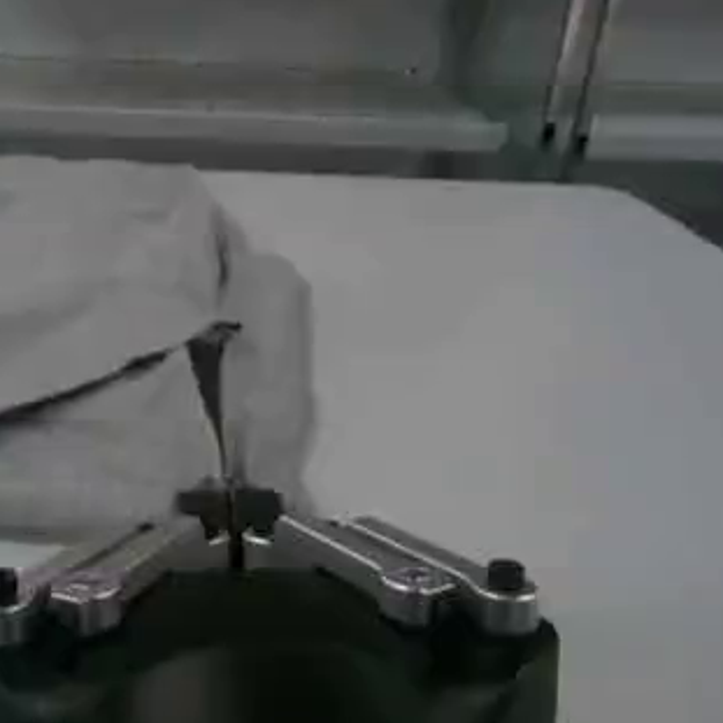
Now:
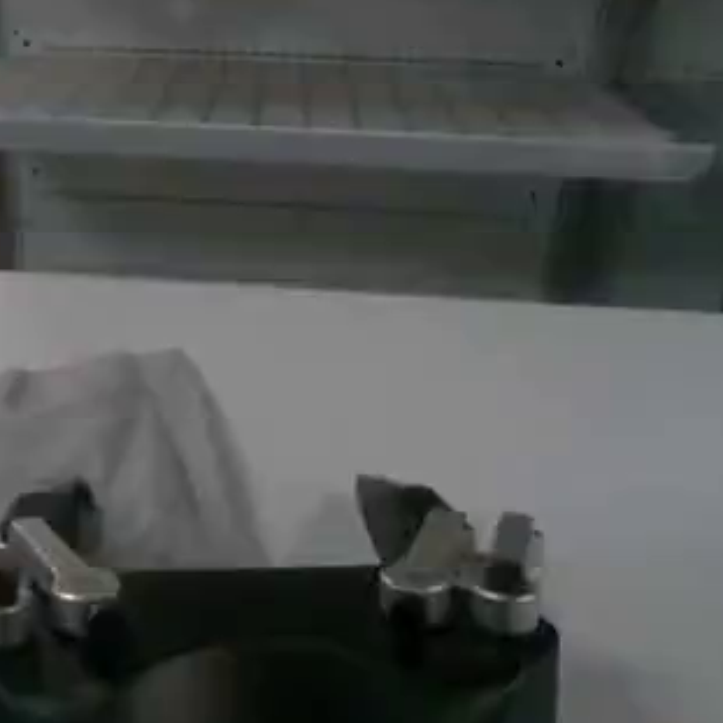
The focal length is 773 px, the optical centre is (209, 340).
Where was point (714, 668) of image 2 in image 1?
[338, 268]
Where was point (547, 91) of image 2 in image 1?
[401, 90]
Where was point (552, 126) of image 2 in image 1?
[396, 113]
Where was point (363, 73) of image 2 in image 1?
[259, 76]
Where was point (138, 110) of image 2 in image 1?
[78, 100]
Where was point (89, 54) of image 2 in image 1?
[36, 61]
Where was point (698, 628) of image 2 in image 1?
[338, 261]
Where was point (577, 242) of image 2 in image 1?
hidden
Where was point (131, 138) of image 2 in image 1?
[73, 120]
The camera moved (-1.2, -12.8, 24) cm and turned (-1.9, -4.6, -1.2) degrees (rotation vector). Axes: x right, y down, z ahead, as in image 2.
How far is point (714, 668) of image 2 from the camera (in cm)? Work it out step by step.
Same point in image 1: (338, 268)
Lens distortion: too large to triangulate
Depth ~ 17.7 cm
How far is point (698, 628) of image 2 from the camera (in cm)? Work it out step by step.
Same point in image 1: (338, 261)
Lens distortion: too large to triangulate
Depth ~ 18.7 cm
